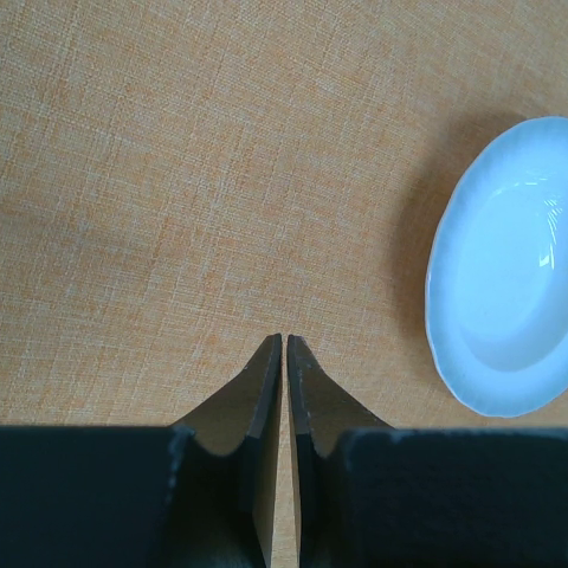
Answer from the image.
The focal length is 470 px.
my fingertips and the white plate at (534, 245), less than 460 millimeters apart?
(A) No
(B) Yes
(B) Yes
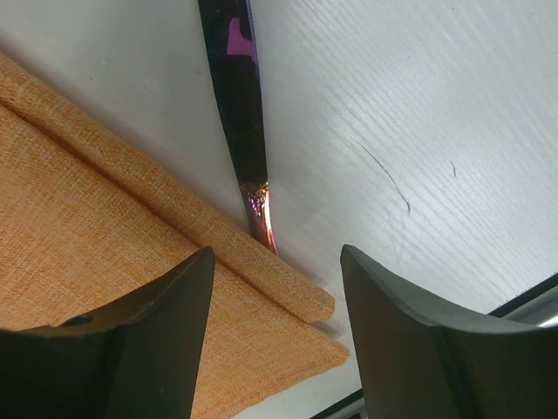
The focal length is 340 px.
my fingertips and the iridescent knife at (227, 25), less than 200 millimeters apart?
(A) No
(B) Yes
(B) Yes
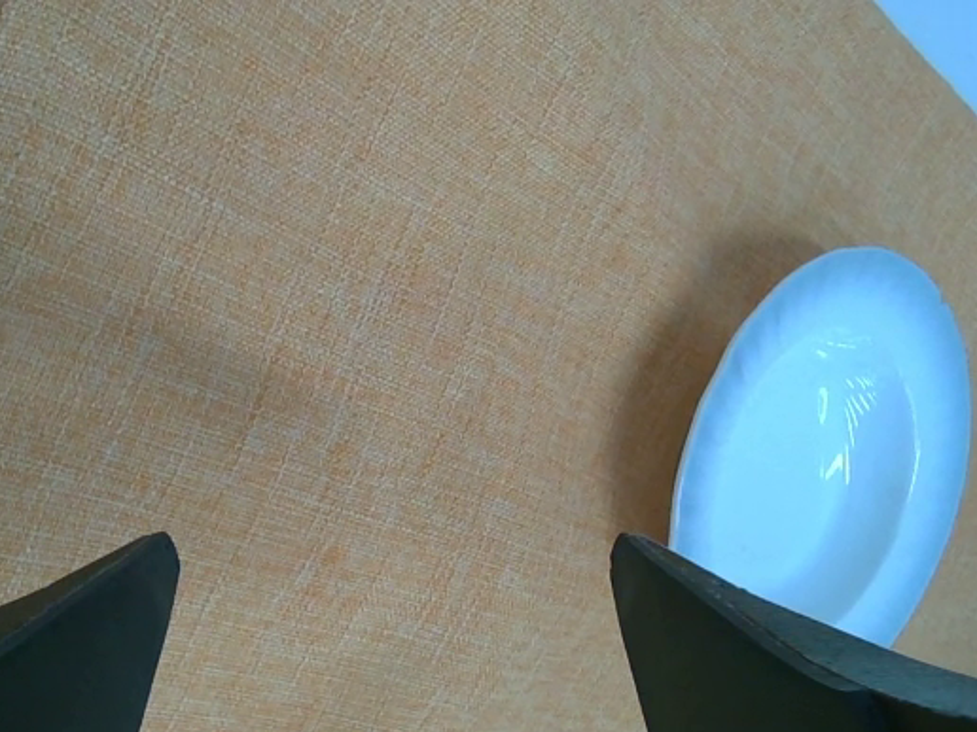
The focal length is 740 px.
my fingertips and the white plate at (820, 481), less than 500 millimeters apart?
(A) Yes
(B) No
(A) Yes
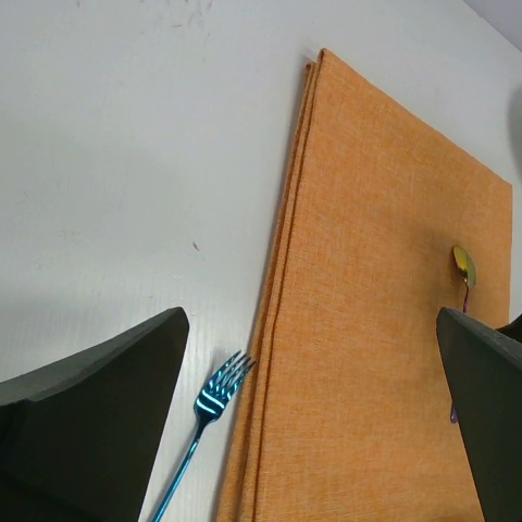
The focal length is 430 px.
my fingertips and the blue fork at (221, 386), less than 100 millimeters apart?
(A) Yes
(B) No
(B) No
